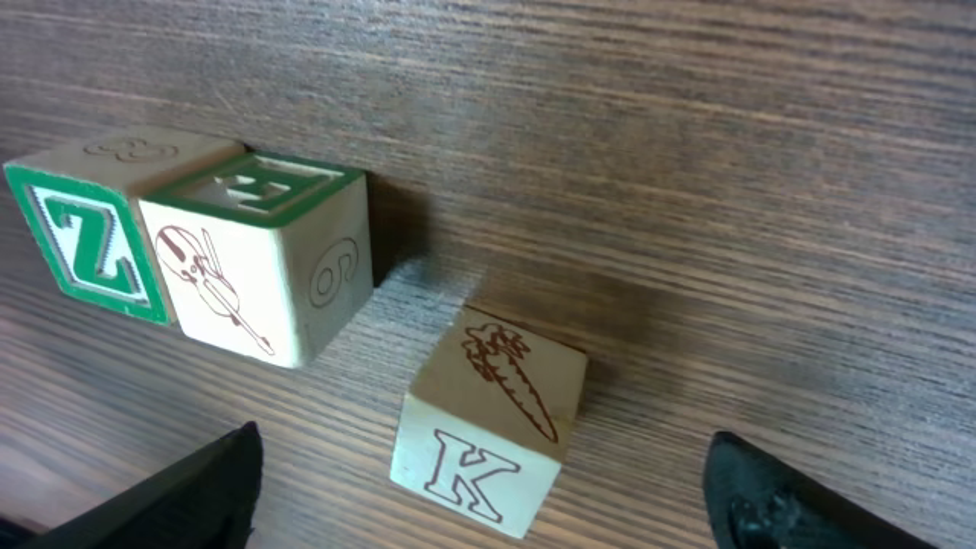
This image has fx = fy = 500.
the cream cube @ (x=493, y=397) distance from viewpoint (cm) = 9.1
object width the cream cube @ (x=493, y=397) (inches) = 1.1
